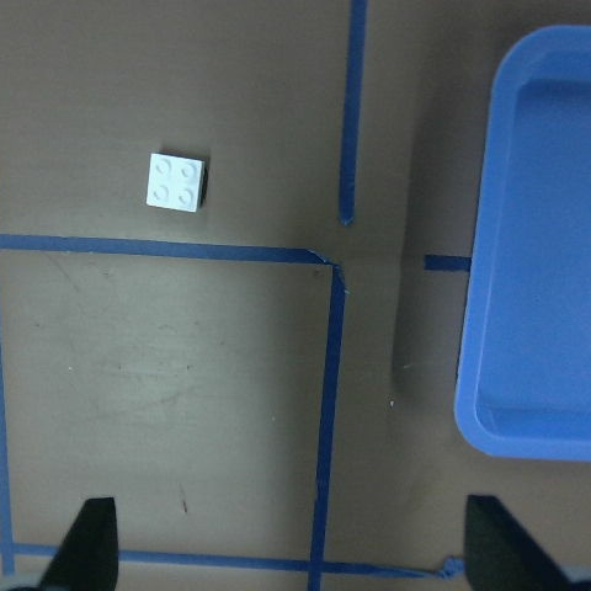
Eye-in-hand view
Input: In the end effector's frame, what displacement reaches the block located at (176, 177)? In centimeters, please.
Output: It's 6.0 centimetres left, 11.0 centimetres up and 21.6 centimetres forward.
